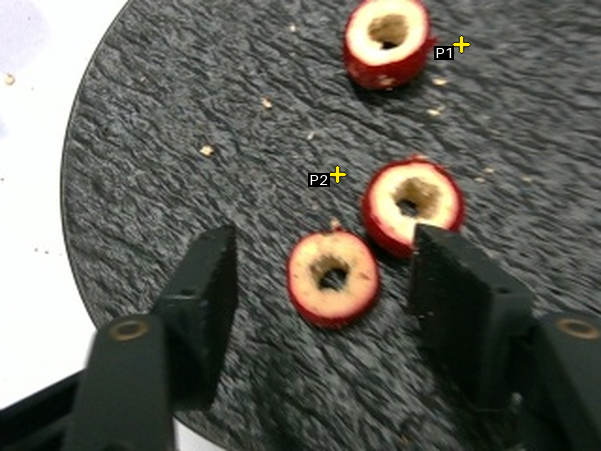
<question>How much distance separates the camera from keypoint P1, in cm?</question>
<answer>around 15 cm</answer>
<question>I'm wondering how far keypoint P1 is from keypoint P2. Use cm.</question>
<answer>around 6 cm</answer>
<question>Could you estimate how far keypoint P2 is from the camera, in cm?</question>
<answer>around 15 cm</answer>
